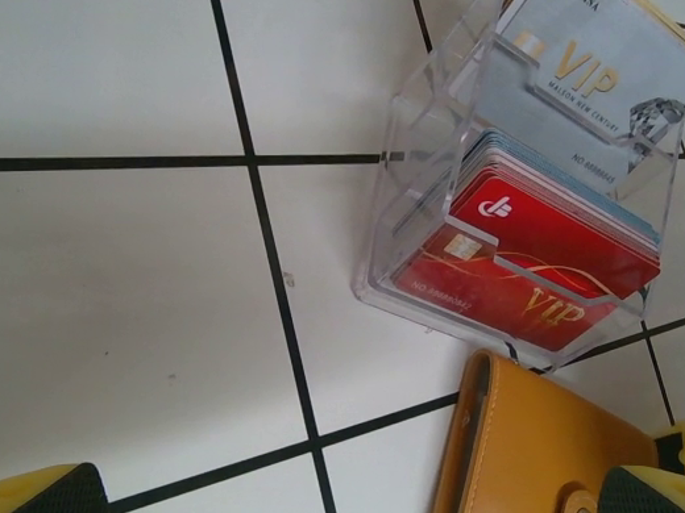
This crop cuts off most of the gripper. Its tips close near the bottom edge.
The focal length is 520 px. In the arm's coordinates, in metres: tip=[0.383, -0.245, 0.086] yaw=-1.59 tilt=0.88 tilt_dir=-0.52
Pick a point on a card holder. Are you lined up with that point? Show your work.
Card holder: pixel (532, 449)
Going straight down, the gripper lands at: (224, 472)
Gap right in the picture ≈ 0.115 m
Gap up in the picture ≈ 0.007 m
Picture right, in the arm's axes = (cos(yaw), sin(yaw)) = (cos(-1.59), sin(-1.59)) = (-0.019, -1.000)
Picture up, in the arm's axes = (-sin(yaw), cos(yaw)) = (1.000, -0.019)
Move = gap right × picture right + gap up × picture up = 0.115 × (-0.019, -1.000) + 0.007 × (1.000, -0.019) = (0.005, -0.115) m
New position = tip + move = (0.383, -0.245) + (0.005, -0.115) = (0.388, -0.360) m
Length of the move = √(0.005² + (-0.115)²) = 0.115 m
Lined up (within 0.02 m)? 0.115 ≥ 0.02, so no
